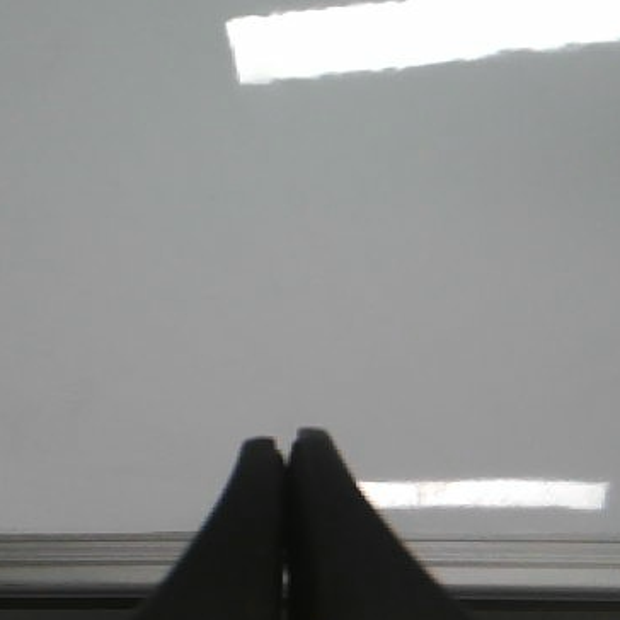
Should you shift left or right to be lined up with the bare board at <251, 254>?
1: left
2: right
Answer:
1
how far do I still have to push forward to be even with the bare board at <251, 254>
1: 342 millimetres
2: 209 millimetres
Answer:
2
